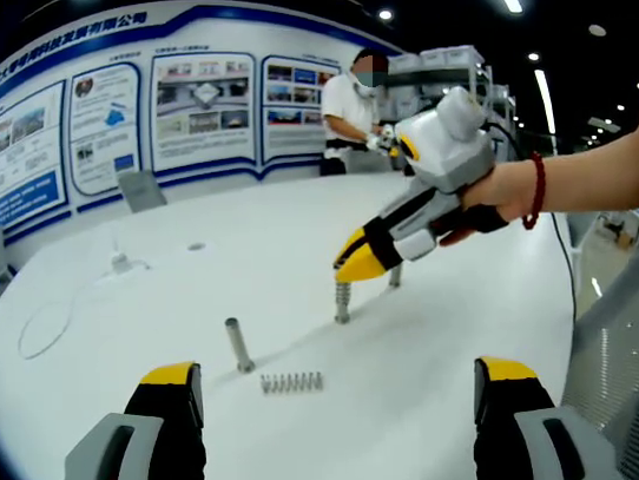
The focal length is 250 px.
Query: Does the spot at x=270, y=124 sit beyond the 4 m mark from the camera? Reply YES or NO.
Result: NO
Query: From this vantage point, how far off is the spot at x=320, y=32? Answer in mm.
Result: That's 2086 mm.
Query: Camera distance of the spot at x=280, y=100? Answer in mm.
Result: That's 2176 mm.
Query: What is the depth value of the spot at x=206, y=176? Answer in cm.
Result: The spot at x=206, y=176 sits about 201.9 cm away.
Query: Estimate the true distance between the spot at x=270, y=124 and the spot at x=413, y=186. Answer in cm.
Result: Around 231.2 cm, point to point.
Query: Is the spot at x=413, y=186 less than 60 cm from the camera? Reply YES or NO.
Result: YES
